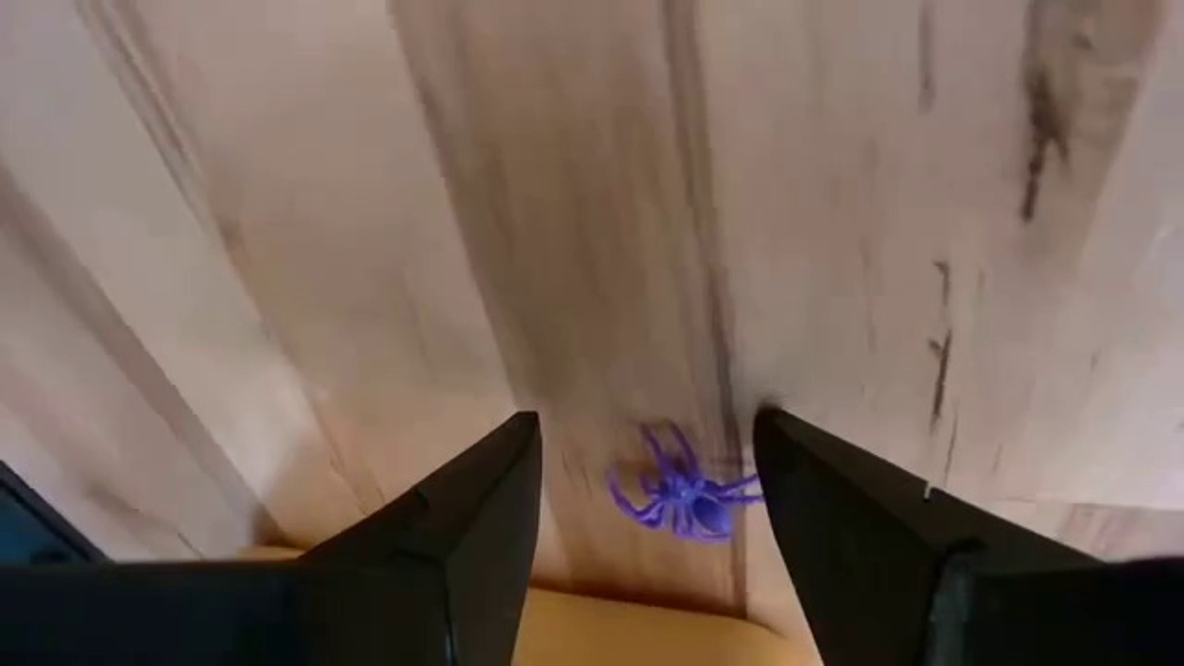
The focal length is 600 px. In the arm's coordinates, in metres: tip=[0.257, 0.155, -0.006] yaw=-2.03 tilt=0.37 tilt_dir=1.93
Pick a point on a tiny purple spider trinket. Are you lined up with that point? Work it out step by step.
Tiny purple spider trinket: at (683, 498)
Spot straight below the gripper: (664, 422)
Gap right in the picture ≈ 0.005 m
Gap up in the picture ≈ -0.020 m
Picture right, in the arm's axes = (cos(yaw), sin(yaw)) = (cos(-2.03), sin(-2.03)) = (-0.443, -0.896)
Picture up, in the arm's axes = (-sin(yaw), cos(yaw)) = (0.896, -0.443)
Move = gap right × picture right + gap up × picture up = 0.005 × (-0.443, -0.896) + (-0.020) × (0.896, -0.443) = (-0.020, 0.004) m
New position = tip + move = (0.257, 0.155) + (-0.020, 0.004) = (0.237, 0.159) m
Distance to move = √((-0.020)² + 0.004²) = 0.02040 m
Lined up (within 0.02 m)? 0.02040 ≥ 0.02, so no
